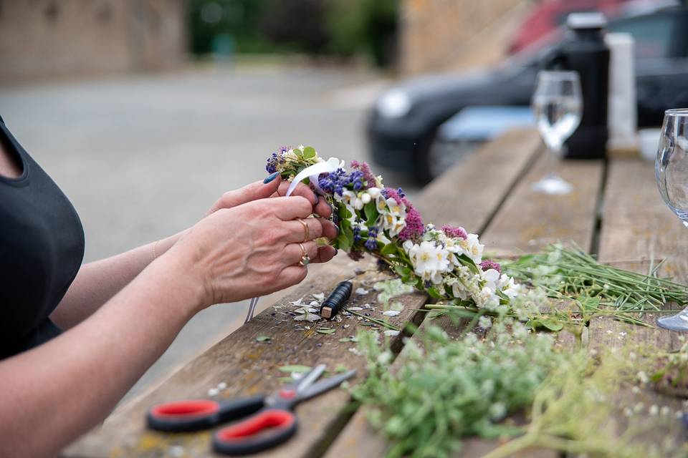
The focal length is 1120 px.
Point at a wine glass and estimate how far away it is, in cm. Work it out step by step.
Location: (555, 120)
Opposite edges: (551, 193), (558, 70)
Span in the image = √((558 - 551)² + (193 - 70)²) = 123 px
Physical span ≈ 19.2 cm
Distance from the camera = focal length · physical span / span in the image = 1120 · 19.2 / 123 = 174.8 cm
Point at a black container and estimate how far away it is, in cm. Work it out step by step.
Location: (592, 81)
Opposite edges: (583, 13), (590, 157)
Span in the image = √((590 - 583)² + (157 - 13)²) = 144 px
Physical span ≈ 25.8 cm
Distance from the camera = focal length · physical span / span in the image = 1120 · 25.8 / 144 = 200.7 cm
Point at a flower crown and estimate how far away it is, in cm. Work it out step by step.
Location: (398, 231)
Opposite edges: (276, 152), (508, 306)
Span in the image = √((508 - 276)² + (306 - 152)²) = 278 px
Physical span ≈ 28.4 cm
Distance from the camera = focal length · physical span / span in the image = 1120 · 28.4 / 278 = 114.4 cm
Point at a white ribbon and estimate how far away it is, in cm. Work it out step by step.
Location: (314, 173)
Opposite edges: (287, 189), (343, 161)
Span in the image = √((343 - 287)² + (189 - 161)²) = 63 px
Physical span ≈ 6.5 cm
Distance from the camera = focal length · physical span / span in the image = 1120 · 6.5 / 63 = 115.6 cm
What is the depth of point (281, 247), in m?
1.134
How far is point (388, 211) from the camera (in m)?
1.131
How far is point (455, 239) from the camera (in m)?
1.138
